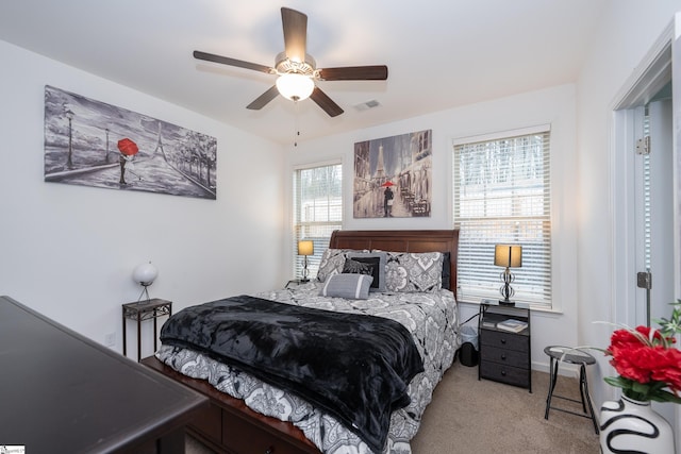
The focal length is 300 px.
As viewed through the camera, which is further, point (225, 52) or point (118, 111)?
point (118, 111)

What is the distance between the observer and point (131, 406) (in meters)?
0.59

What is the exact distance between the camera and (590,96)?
2486 mm

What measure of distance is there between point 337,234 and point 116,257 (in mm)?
2591

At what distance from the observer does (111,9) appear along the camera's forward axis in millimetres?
2072

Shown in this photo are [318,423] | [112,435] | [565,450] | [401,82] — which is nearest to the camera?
[112,435]

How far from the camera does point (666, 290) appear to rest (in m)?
1.63

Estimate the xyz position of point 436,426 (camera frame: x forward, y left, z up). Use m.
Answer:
(2.19, -0.70, -1.45)

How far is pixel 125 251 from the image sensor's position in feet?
10.1

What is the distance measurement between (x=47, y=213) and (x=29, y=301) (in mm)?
739

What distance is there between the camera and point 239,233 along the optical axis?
434 centimetres

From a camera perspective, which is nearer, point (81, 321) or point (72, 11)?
point (72, 11)

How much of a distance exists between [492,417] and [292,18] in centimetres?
308

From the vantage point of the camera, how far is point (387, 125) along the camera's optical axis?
13.6 feet

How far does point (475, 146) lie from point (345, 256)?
201cm

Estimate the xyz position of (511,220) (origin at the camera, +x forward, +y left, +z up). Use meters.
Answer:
(3.33, -1.88, 0.07)

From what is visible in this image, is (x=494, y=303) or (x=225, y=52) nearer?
(x=225, y=52)

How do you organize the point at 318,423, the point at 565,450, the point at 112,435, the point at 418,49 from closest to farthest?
the point at 112,435, the point at 318,423, the point at 565,450, the point at 418,49

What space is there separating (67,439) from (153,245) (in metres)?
3.27

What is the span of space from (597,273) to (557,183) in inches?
46.6

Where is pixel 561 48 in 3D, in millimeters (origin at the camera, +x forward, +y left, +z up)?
(2475, -1804, 1461)

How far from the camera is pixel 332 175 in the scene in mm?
4668

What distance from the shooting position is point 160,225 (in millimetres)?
3396
